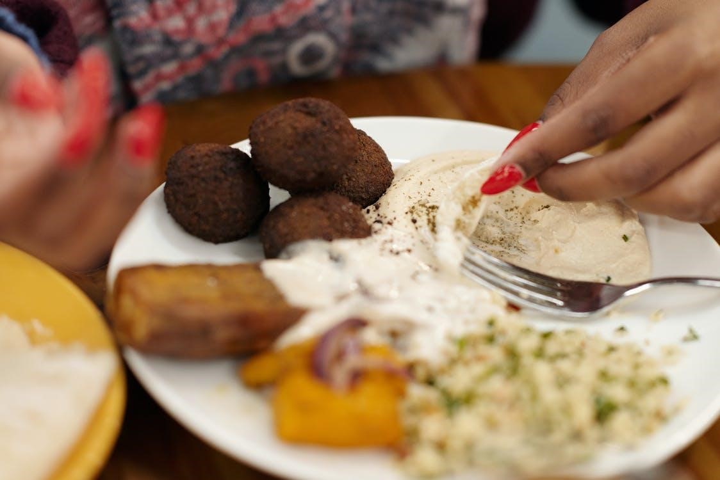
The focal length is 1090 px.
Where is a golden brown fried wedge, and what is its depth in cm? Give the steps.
Location: (198, 310)
Opposite edges: (107, 306), (303, 312)
Size in the image = sqrt((303 - 107)**2 + (312 - 306)**2) = 196 px
True size ~ 7.2 cm
Depth = focal length * true size / size in the image = 1090 * 7.2 / 196 = 40.0 cm
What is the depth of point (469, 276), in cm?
45.6
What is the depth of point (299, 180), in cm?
45.7
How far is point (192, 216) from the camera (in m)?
0.457
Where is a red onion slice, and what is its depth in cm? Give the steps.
Location: (348, 357)
Opposite edges: (314, 348), (409, 371)
Size in the image = sqrt((409 - 314)**2 + (371 - 348)**2) = 98 px
True size ~ 3.4 cm
Depth = focal length * true size / size in the image = 1090 * 3.4 / 98 = 37.8 cm
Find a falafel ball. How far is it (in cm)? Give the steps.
Location: (312, 221)
Opposite edges: (260, 230), (362, 213)
Size in the image = sqrt((362 - 260)**2 + (230 - 213)**2) = 103 px
True size ~ 4.3 cm
Depth = focal length * true size / size in the image = 1090 * 4.3 / 103 = 45.5 cm
